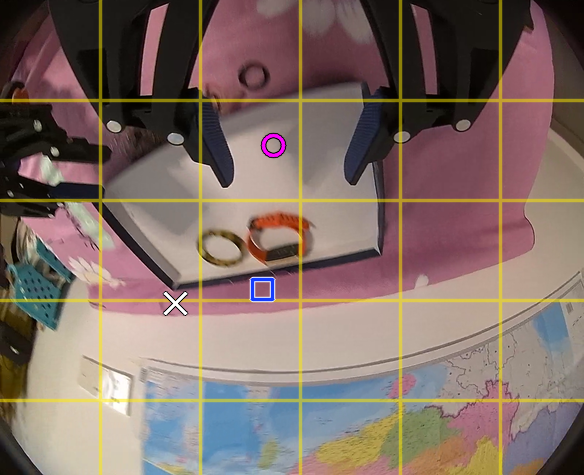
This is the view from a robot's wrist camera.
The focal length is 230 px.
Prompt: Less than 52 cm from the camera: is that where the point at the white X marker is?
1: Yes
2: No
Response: 1

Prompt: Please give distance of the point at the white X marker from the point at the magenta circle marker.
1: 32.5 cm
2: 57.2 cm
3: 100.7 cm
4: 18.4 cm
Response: 1

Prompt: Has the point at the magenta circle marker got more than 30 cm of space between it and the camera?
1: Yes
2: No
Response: 2

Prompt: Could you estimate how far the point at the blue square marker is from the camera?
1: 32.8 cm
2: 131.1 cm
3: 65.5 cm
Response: 1

